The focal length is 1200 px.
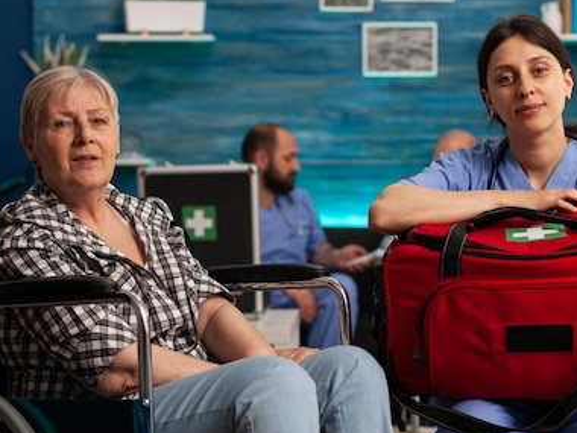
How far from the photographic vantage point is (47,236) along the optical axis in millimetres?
2046

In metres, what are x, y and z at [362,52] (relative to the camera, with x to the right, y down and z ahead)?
(0.33, -0.74, 5.44)

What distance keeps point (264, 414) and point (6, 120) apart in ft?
13.1

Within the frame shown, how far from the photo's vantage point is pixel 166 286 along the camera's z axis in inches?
86.8

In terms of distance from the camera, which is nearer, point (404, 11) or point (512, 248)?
point (512, 248)

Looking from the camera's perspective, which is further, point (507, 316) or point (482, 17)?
point (482, 17)

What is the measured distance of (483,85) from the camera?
2358 mm

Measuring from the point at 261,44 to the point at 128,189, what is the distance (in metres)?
0.89

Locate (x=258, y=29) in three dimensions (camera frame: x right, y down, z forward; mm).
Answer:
(-134, -843, 5448)

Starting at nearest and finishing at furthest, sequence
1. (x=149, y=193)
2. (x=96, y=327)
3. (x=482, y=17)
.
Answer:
1. (x=96, y=327)
2. (x=149, y=193)
3. (x=482, y=17)

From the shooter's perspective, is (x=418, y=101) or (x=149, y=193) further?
(x=418, y=101)

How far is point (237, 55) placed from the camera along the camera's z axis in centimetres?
545

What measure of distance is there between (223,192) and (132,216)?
4.77 ft

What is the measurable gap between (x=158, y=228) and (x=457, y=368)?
2.14 ft

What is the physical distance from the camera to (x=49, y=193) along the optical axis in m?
2.17

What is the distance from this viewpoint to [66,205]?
2.15m

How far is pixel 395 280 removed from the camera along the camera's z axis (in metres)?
2.05

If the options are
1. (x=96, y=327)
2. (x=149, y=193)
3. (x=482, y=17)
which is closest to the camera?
(x=96, y=327)

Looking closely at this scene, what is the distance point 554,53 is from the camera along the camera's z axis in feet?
7.52

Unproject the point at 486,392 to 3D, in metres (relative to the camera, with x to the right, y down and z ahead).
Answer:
(0.33, 0.29, 1.98)

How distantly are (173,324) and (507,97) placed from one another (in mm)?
754

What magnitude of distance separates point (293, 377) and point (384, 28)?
3829mm

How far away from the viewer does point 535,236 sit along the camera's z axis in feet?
6.58
